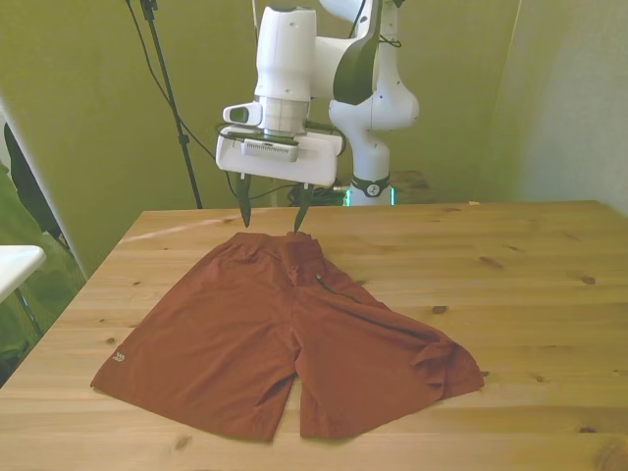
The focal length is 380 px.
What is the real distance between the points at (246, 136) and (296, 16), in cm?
18.6
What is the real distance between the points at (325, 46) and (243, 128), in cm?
18.4
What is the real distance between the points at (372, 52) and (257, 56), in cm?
18.1
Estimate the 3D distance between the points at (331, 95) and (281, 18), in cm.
14.4
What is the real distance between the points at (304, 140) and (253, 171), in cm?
10.0
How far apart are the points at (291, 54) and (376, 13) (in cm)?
21.5
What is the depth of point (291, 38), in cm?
53.3
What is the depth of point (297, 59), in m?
0.545
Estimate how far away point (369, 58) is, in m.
0.596
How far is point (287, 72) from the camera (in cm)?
54.8
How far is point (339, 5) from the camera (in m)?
0.717
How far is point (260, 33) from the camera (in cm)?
54.8
